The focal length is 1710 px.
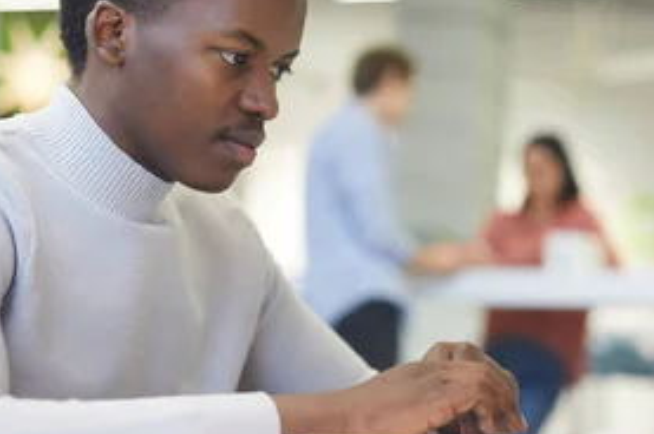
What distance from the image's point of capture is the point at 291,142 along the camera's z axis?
12.0m

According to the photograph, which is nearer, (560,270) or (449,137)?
(560,270)

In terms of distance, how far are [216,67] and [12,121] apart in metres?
0.16

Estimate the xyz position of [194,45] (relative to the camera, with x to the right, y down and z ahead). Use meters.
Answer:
(-0.10, -0.13, 1.32)

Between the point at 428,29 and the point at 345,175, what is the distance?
2917mm

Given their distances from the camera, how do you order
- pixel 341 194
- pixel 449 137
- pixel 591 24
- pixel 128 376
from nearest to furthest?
1. pixel 128 376
2. pixel 341 194
3. pixel 449 137
4. pixel 591 24

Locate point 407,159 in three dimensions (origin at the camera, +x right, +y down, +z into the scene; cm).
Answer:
(35, -25, 750)

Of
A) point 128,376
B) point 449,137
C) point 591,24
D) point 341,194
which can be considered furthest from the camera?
point 591,24

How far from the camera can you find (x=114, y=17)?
135 centimetres

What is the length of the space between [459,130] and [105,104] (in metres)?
6.21

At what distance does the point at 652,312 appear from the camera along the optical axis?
11.4 meters

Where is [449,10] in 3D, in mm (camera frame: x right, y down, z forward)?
(545, -917, 7582)

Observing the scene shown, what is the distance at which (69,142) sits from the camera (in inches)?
51.3

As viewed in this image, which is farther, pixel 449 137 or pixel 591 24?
pixel 591 24

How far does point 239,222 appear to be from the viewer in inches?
58.7

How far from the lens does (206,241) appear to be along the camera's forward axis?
4.64ft

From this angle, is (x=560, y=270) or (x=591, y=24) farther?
(x=591, y=24)

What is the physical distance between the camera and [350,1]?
450 inches

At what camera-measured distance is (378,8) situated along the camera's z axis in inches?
456

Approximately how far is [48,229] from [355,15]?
1050 centimetres

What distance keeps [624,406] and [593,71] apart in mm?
3562

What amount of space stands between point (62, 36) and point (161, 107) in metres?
0.15

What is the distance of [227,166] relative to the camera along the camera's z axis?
4.39 feet
